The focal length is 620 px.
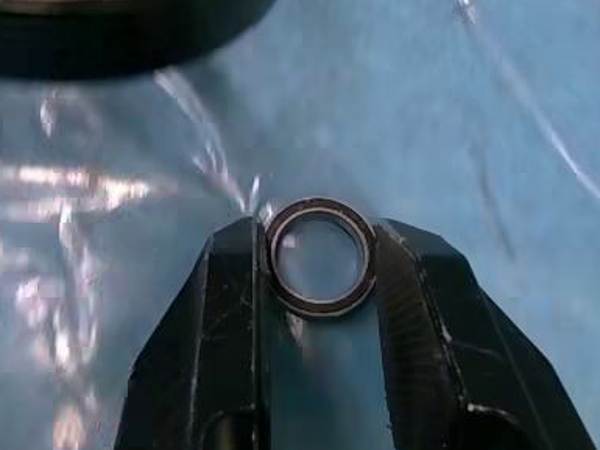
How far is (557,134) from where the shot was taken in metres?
0.122

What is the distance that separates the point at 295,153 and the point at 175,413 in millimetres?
60

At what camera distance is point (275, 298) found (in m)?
0.104

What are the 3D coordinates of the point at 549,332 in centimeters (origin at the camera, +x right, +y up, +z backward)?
(4.2, -1.8, -11.1)

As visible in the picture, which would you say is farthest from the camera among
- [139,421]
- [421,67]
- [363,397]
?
[421,67]

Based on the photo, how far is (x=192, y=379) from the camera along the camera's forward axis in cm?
6.5

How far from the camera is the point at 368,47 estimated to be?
0.396 ft

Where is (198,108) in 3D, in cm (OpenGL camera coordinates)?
(-1.8, 2.1, -11.0)

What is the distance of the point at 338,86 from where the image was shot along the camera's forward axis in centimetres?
11.7

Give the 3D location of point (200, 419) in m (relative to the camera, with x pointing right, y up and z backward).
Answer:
(-0.010, -0.019, -0.061)

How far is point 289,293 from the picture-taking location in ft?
0.341

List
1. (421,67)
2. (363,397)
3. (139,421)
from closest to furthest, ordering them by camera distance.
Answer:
(139,421) < (363,397) < (421,67)

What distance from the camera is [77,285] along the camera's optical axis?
0.096 metres

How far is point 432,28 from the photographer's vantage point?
12.5 centimetres

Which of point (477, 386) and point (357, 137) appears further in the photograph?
point (357, 137)

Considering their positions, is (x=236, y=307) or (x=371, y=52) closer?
(x=236, y=307)

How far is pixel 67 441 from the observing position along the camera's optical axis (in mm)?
90

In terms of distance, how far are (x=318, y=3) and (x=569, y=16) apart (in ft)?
0.178

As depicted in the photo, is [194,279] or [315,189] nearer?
[194,279]

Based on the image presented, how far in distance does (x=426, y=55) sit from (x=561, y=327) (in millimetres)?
56

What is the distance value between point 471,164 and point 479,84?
0.058ft

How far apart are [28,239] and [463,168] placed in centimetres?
7.8

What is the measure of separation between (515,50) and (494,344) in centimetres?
7.7
